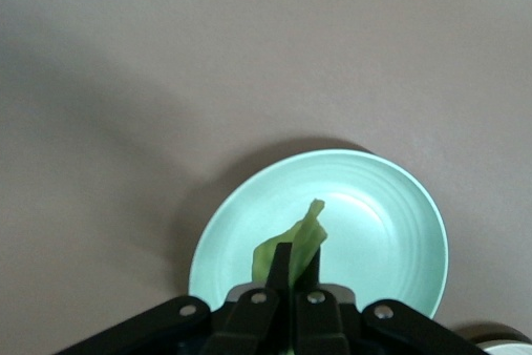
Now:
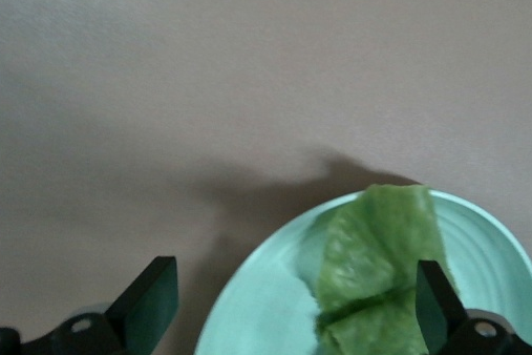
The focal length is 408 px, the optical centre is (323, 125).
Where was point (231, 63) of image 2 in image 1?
[250, 47]
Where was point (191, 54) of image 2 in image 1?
[223, 37]
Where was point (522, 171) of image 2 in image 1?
[450, 156]
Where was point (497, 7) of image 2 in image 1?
[450, 33]
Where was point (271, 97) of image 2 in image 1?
[275, 75]
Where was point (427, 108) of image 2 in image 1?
[386, 100]
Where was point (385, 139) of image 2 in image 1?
[352, 117]
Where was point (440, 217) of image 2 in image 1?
[382, 178]
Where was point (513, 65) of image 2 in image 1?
[455, 77]
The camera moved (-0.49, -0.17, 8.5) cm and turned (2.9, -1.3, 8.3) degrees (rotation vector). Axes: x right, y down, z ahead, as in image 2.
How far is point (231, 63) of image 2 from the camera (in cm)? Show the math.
Match in image 1: (250, 47)
Lens distortion: small
Without the rotation = (250, 47) rotated by (-2.9, 1.3, -8.3) degrees = (251, 79)
Parallax in x = 251 - 231 = 20 px
Pixels from centre = 251 - 323 = -72 px
Depth = (focal length * move right - pixels from centre * move ahead) / parallax = (408 * (-0.49) - (-72) * 8.5) / 20 = (-199.92 - (-612)) / 20 = 412.08 / 20 = 20.6 cm
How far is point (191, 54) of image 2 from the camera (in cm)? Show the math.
Match in image 1: (223, 37)
Lens distortion: small
Without the rotation = (223, 37) rotated by (-2.9, 1.3, -8.3) degrees = (224, 73)
Parallax in x = 224 - 191 = 33 px
Pixels from centre = 224 - 323 = -99 px
Depth = (focal length * move right - pixels from centre * move ahead) / parallax = (408 * (-0.49) - (-99) * 8.5) / 33 = (-199.92 - (-841.5)) / 33 = 641.58 / 33 = 19.4 cm
